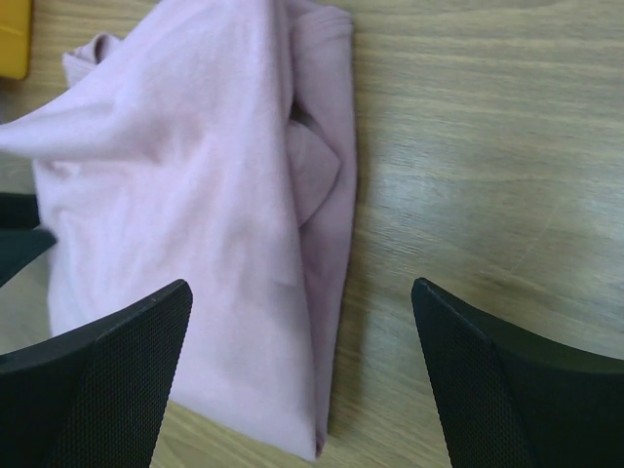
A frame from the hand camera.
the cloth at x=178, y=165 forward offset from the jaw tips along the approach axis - 8 centimetres
